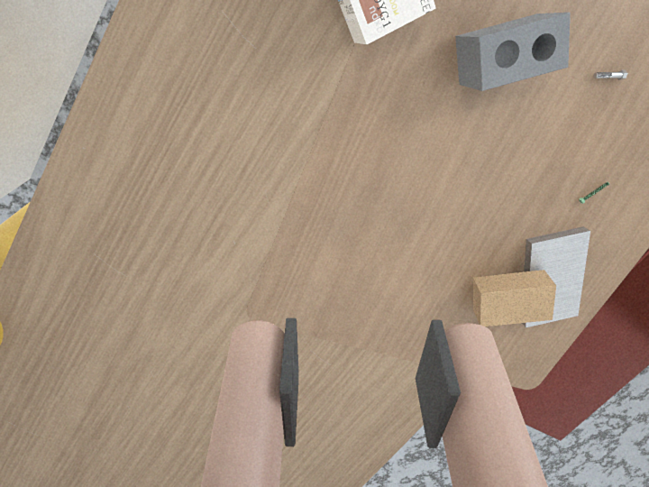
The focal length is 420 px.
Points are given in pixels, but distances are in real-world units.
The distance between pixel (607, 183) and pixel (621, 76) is 10.7 centimetres.
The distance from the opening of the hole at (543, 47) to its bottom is 2.6 centimetres.
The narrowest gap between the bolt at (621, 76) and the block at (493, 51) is 5.8 centimetres.
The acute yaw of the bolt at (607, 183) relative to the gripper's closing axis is 38 degrees.
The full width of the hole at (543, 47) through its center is 2.0 centimetres.
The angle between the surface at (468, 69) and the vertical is 0 degrees.
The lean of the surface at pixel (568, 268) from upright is 90 degrees.
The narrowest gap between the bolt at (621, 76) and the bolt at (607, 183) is 10.1 centimetres.
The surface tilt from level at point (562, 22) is 0 degrees.
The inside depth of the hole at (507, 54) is 0.9 centimetres.
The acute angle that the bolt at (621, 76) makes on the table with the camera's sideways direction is 1 degree.
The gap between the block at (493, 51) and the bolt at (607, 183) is 15.3 centimetres.
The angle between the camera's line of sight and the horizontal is 62 degrees.
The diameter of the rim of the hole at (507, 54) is 2.0 centimetres.
